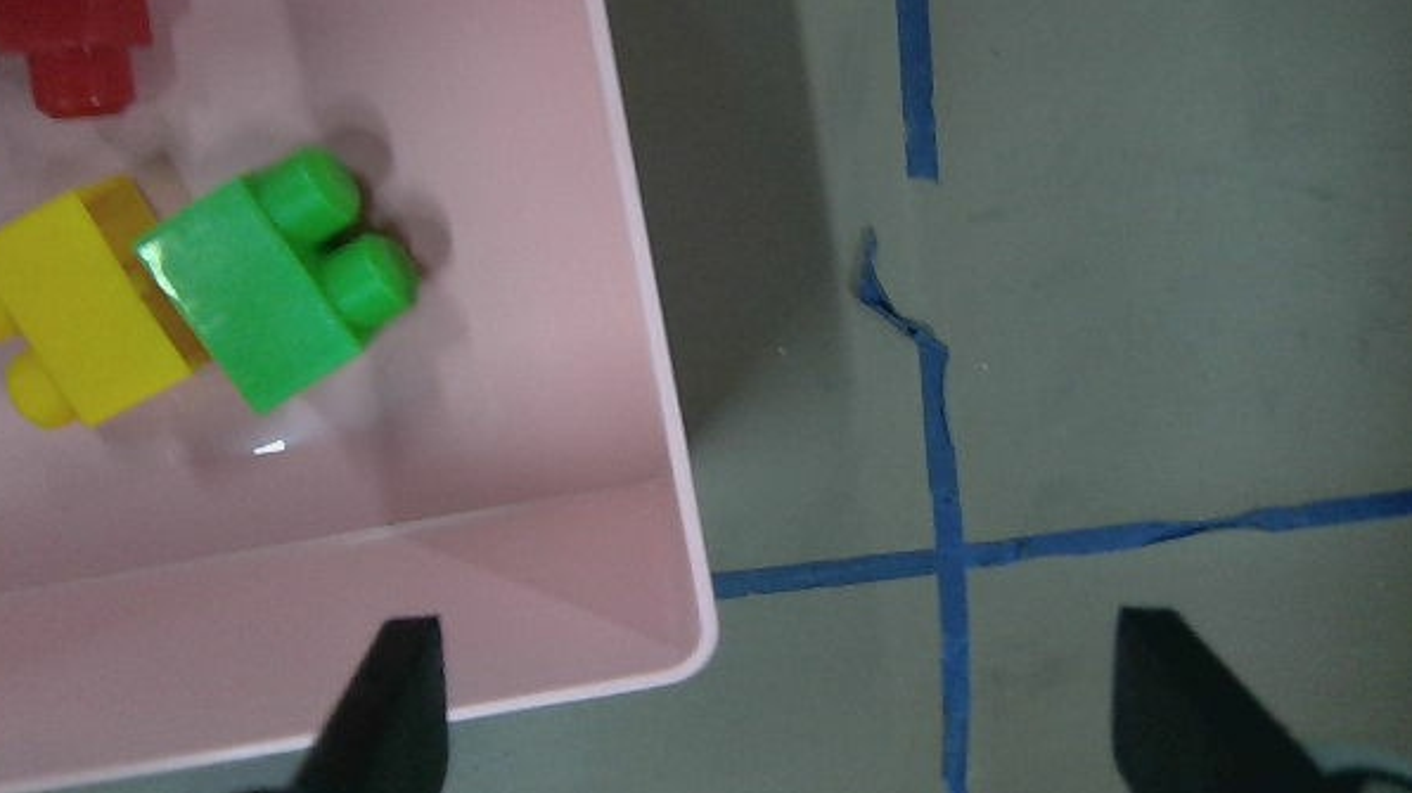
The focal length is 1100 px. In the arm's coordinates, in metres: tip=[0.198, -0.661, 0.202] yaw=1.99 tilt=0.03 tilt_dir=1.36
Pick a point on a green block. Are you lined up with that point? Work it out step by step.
Green block: at (285, 299)
Going straight down, the gripper lands at: (712, 336)
Error right in the picture ~ -0.126 m
Error up in the picture ~ 0.022 m
Picture right, in the arm's axes = (cos(yaw), sin(yaw)) = (cos(1.99), sin(1.99)) = (-0.407, 0.913)
Picture up, in the arm's axes = (-sin(yaw), cos(yaw)) = (-0.913, -0.407)
Move = error right * picture right + error up * picture up = -0.126 * (-0.407, 0.913) + 0.022 * (-0.913, -0.407) = (0.031, -0.124) m
Goal = tip + move = (0.198, -0.661) + (0.031, -0.124) = (0.229, -0.785) m
Length of the move = sqrt(0.031**2 + (-0.124)**2) = 0.128 m
Lined up (within 0.02 m)? 0.128 >= 0.02, so no
